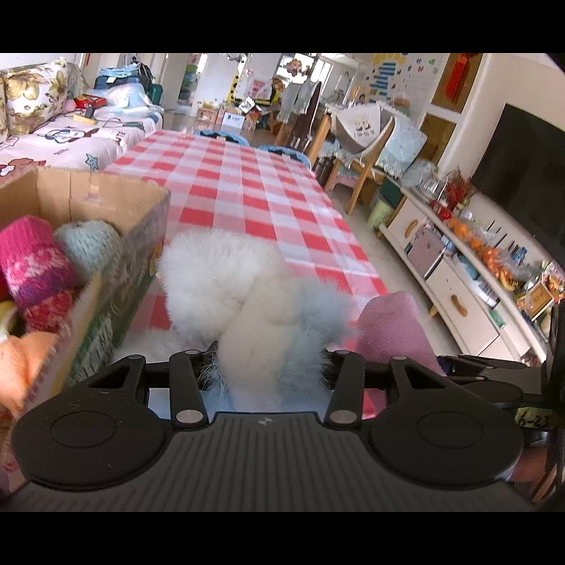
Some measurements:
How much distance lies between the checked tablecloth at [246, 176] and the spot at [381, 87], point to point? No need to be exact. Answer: 110 in
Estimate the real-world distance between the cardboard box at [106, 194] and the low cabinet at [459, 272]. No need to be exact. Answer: 59 in
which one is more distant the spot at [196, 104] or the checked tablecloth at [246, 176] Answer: the spot at [196, 104]
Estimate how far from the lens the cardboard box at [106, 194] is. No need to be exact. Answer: 9 in
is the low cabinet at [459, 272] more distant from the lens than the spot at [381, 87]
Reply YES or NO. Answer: NO
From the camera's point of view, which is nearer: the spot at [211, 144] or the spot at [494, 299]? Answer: the spot at [211, 144]
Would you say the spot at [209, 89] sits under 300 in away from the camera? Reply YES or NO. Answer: YES
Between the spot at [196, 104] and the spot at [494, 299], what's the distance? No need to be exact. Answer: 168 in
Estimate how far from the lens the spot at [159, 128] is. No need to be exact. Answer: 50 in
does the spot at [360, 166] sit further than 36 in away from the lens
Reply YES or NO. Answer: YES
